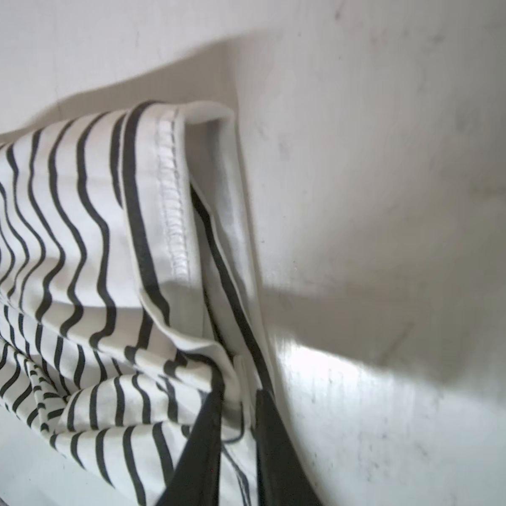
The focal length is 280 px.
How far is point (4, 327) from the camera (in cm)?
20.2
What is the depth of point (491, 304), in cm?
7.9
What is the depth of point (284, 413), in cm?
12.2
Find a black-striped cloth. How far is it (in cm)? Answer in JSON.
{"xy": [45, 246], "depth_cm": 14.2}
